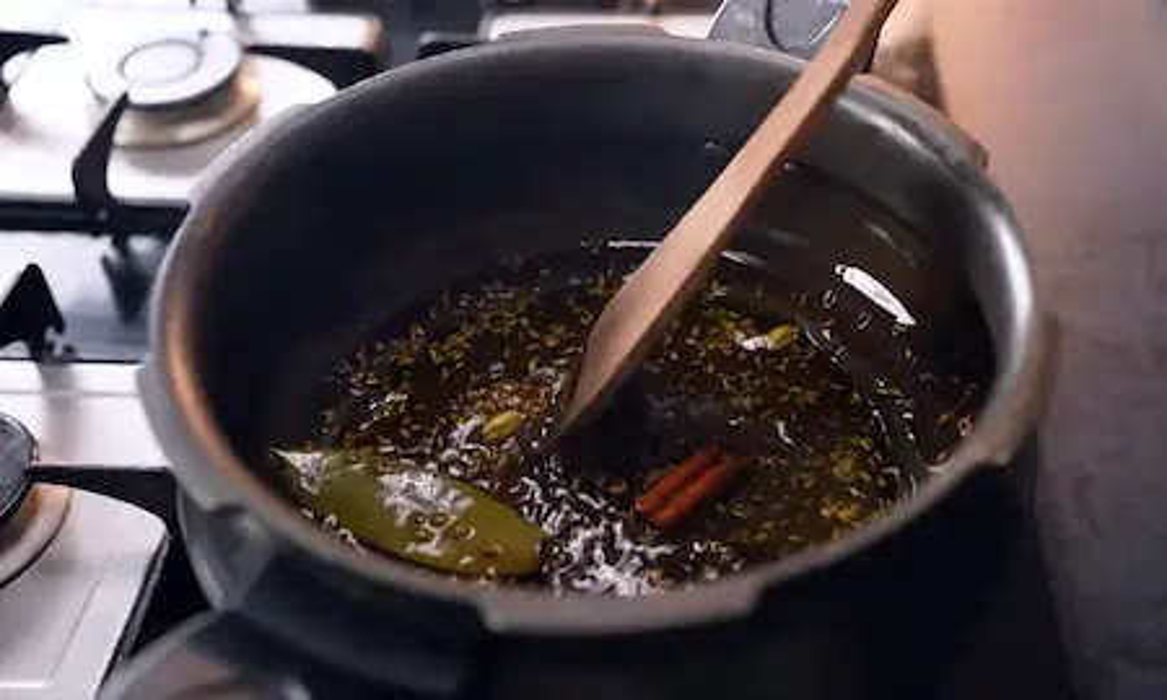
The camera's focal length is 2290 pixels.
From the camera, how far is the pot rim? 444 mm
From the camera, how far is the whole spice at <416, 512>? 550 mm
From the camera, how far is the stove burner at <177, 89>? 679 mm
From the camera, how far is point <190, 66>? 689 mm
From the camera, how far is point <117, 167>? 675 mm
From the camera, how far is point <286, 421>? 597 mm
